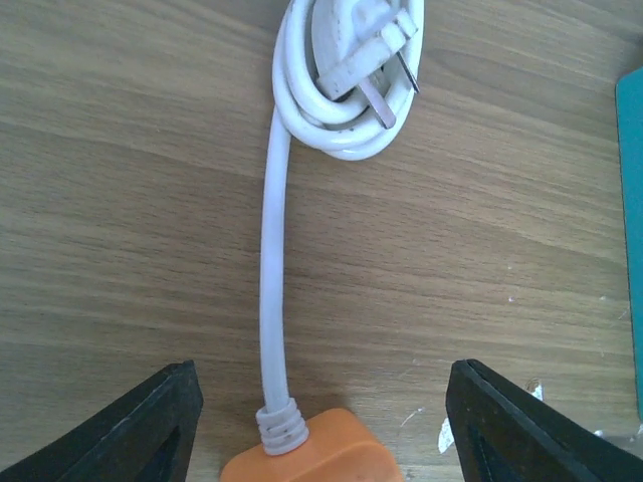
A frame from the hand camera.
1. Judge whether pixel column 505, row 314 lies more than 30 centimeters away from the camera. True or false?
false
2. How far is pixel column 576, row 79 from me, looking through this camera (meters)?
About 0.176 meters.
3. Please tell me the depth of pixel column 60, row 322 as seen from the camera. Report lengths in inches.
I'd estimate 4.6 inches.
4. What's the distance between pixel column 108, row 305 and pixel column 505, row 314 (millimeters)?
Best guess: 141 millimeters.
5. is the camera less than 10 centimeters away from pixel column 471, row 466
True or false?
true
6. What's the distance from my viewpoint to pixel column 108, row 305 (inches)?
4.8 inches from the camera.
